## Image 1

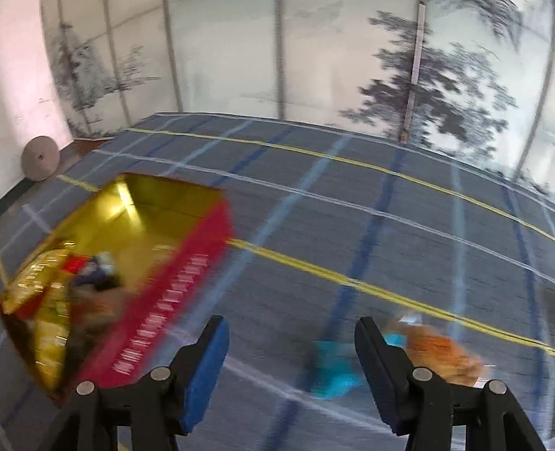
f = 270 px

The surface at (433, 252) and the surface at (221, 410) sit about 24.1 cm from each other.
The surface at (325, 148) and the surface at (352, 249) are 22.3 cm apart.
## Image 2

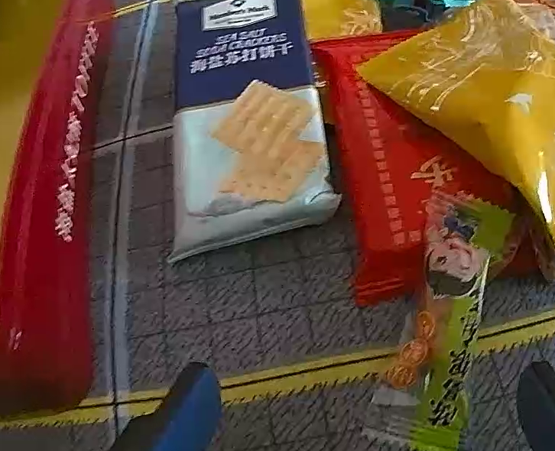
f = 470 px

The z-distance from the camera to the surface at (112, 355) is 14.7 cm.
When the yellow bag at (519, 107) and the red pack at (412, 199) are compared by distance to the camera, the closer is the yellow bag.
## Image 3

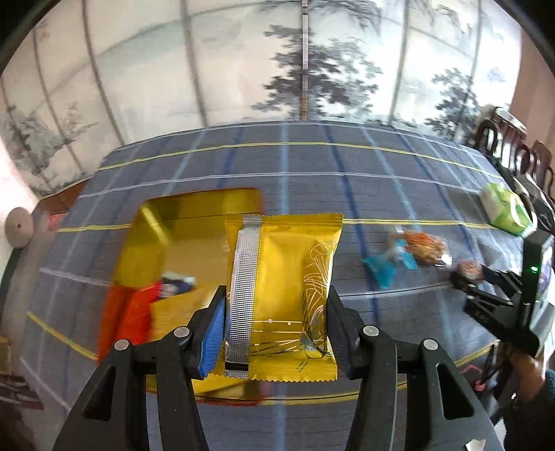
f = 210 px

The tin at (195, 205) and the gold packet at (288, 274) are 21.2 cm apart.
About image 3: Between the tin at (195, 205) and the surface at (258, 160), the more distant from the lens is the surface at (258, 160).
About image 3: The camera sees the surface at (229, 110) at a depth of 85.7 cm.
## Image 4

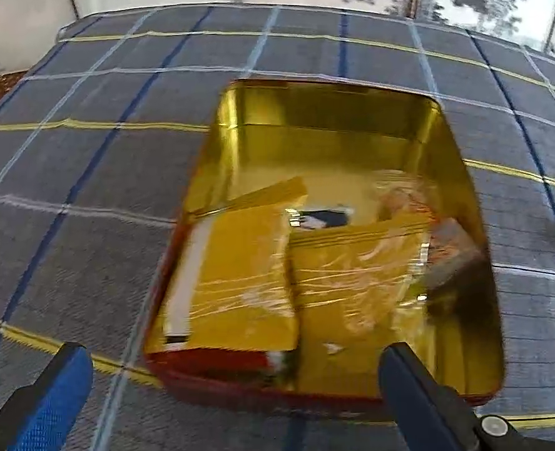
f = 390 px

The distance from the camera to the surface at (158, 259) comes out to 24.4 cm.
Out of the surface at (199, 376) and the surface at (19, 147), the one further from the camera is the surface at (19, 147).
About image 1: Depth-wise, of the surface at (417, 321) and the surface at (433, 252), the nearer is the surface at (417, 321).
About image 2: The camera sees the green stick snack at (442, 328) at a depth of 11.8 cm.
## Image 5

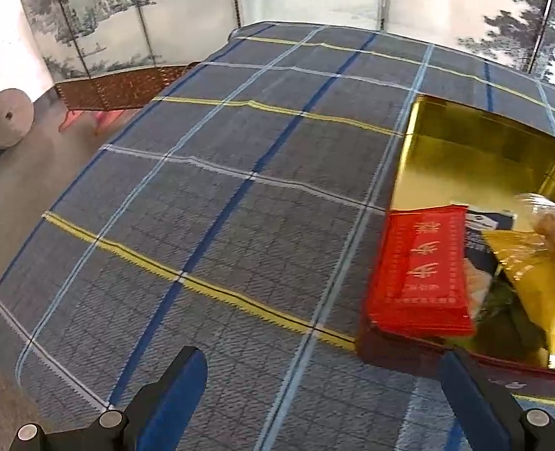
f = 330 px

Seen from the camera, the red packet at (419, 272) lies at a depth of 17.0 cm.
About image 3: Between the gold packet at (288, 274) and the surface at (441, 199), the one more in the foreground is the gold packet at (288, 274).
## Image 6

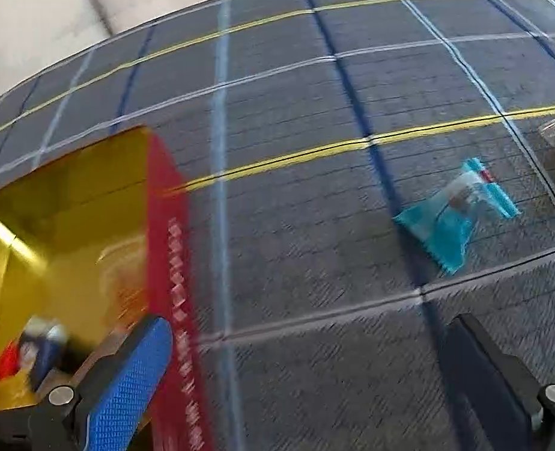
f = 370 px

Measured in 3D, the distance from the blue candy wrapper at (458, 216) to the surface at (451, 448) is 11.0 cm.
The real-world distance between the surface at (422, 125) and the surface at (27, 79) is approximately 58.1 cm.
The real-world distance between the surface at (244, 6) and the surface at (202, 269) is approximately 34.1 cm.
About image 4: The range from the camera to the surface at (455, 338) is 20.8 cm.
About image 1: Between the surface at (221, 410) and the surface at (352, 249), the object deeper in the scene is the surface at (352, 249).
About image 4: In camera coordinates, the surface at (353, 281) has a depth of 17.5 cm.
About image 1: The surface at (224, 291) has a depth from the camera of 22.0 cm.
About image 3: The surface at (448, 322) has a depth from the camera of 18.2 cm.
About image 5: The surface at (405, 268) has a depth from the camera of 17.7 cm.
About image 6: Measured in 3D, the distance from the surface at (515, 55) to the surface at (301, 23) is 21.1 cm.
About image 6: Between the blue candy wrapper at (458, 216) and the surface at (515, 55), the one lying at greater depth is the surface at (515, 55).
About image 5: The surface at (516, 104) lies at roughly 34.5 cm from the camera.
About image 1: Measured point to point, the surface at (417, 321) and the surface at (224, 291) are 16.3 cm apart.
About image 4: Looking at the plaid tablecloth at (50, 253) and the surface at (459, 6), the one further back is the surface at (459, 6).
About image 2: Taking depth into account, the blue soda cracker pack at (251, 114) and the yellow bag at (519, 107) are 8.7 cm apart.
